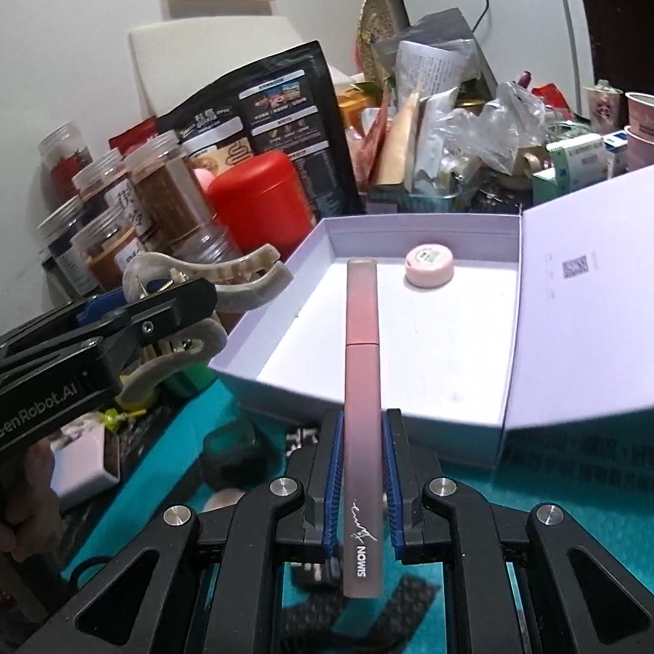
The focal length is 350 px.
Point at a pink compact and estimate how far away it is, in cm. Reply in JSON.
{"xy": [427, 264], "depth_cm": 33.3}
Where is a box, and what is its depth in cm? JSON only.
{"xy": [608, 328], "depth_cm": 15.4}
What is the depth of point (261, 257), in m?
0.193
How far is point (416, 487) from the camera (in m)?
0.077
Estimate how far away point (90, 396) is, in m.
0.080
